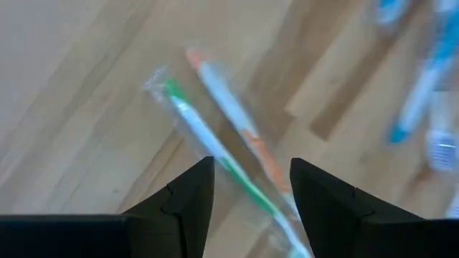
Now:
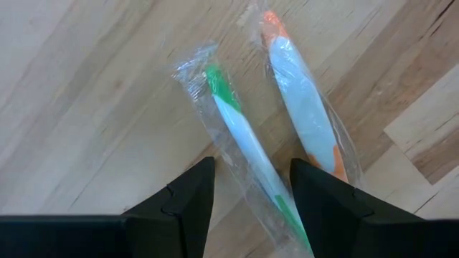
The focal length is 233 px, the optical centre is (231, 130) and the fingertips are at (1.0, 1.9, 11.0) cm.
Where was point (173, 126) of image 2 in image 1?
[146, 121]
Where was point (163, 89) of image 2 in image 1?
[137, 97]
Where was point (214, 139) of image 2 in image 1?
[176, 127]
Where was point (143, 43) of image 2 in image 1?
[122, 68]
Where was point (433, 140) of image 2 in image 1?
[320, 109]
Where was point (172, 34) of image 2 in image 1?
[140, 61]
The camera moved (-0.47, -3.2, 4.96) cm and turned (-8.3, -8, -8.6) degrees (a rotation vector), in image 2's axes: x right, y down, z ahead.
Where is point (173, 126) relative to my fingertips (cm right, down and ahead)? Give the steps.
Match in image 1: (146, 121)
Lens distortion: small
Corrected for the turn = (146, 121) rotated by (8.3, 8, 8.6) degrees = (185, 78)
Disparity in y = 78 - 126 = -48 px
Pixels from centre = 78 - 130 = -52 px
Depth = (focal length * move down - pixels from centre * move ahead) / disparity = (233 * (-3.2) - (-52) * 4.96) / (-48) = (-745.6 - (-257.92)) / (-48) = -487.68 / (-48) = 10.2 cm
Right of the camera = (x - centre x) * depth / focal length = (173 - 231) * 10.2 / 233 = -2.5 cm
Down from the camera = (y - centre y) * depth / focal length = (126 - 130) * 10.2 / 233 = -0.2 cm
From the fingertips = (right, down, depth) - fingertips = (-2.5, -0.2, 10.2) - (1.0, 1.9, 11.0) = (-3.5, -2.1, -0.8) cm
Is that point where the fingertips would close? no
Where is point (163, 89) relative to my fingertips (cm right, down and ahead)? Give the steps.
Match in image 1: (137, 97)
Lens distortion: small
Corrected for the turn = (137, 97) rotated by (8.3, 8, 8.6) degrees = (179, 53)
Disparity in y = 53 - 89 = -36 px
Pixels from centre = 53 - 130 = -77 px
Depth = (focal length * move down - pixels from centre * move ahead) / disparity = (233 * (-3.2) - (-77) * 4.96) / (-36) = (-745.6 - (-381.92)) / (-36) = -363.68 / (-36) = 10.1 cm
Right of the camera = (x - centre x) * depth / focal length = (163 - 231) * 10.1 / 233 = -2.9 cm
Down from the camera = (y - centre y) * depth / focal length = (89 - 130) * 10.1 / 233 = -1.8 cm
From the fingertips = (right, down, depth) - fingertips = (-2.9, -1.8, 10.1) - (1.0, 1.9, 11.0) = (-3.9, -3.7, -0.9) cm
Is that point where the fingertips would close? no
